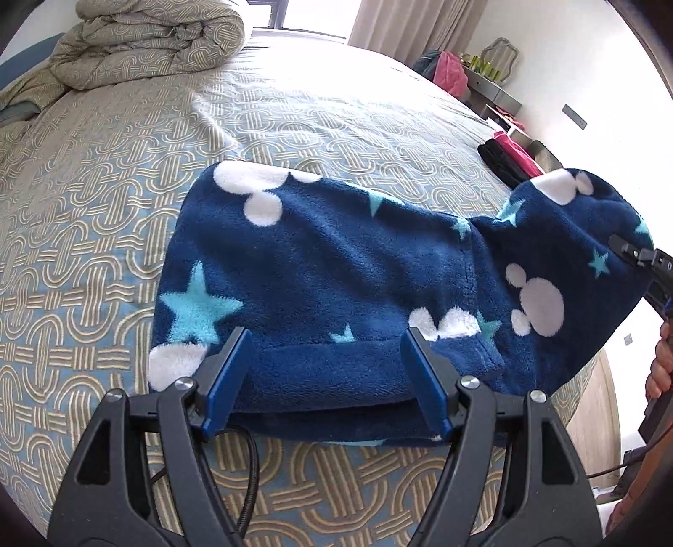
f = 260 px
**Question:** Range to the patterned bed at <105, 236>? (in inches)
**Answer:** It's roughly 7.4 in from the lens.

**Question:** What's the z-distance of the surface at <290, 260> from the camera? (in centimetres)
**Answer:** Its depth is about 15.5 cm.

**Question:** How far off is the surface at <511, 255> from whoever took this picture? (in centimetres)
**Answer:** Roughly 22.2 cm from the viewpoint.

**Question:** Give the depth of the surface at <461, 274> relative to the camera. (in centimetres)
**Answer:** 19.5 cm, roughly.

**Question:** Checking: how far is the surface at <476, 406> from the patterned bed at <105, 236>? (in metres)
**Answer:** Roughly 0.304 m.

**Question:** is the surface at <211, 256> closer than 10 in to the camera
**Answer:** Yes.

